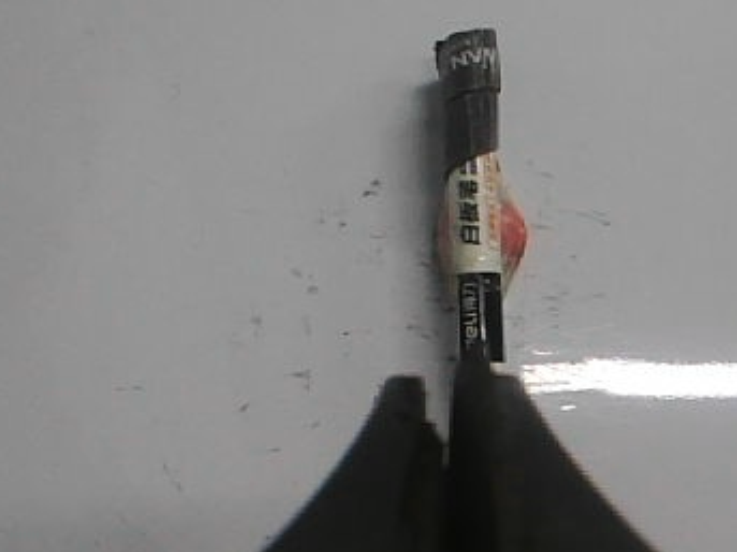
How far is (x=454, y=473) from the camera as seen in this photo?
0.12 meters

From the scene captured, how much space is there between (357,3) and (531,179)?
0.09 m

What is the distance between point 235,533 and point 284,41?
0.531ft

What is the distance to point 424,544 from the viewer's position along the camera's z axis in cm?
9.6

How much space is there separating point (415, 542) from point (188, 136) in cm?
28.4

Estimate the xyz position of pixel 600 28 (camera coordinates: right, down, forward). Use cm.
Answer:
(8.0, -8.5, 35.6)

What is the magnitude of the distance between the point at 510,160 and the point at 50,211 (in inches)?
6.01

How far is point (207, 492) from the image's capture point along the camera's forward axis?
34.2 cm

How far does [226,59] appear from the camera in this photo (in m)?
0.36

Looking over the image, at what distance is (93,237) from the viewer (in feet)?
1.16

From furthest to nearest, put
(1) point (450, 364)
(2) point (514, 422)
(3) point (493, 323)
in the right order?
(1) point (450, 364) → (3) point (493, 323) → (2) point (514, 422)

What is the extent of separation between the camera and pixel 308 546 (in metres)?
0.09

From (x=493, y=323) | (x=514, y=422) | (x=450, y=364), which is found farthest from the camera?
(x=450, y=364)

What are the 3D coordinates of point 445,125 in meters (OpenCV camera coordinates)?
(0.024, -0.048, 0.331)

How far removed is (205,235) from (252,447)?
7.1 cm

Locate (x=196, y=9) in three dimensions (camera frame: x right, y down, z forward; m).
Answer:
(-0.059, -0.091, 0.363)

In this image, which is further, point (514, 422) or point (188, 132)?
point (188, 132)

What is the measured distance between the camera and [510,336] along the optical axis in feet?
1.13

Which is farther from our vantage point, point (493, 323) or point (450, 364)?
point (450, 364)

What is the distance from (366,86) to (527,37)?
58 millimetres

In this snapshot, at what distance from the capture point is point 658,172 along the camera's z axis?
1.143ft

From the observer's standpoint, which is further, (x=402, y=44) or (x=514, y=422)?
(x=402, y=44)

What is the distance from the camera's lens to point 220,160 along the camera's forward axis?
0.36 meters
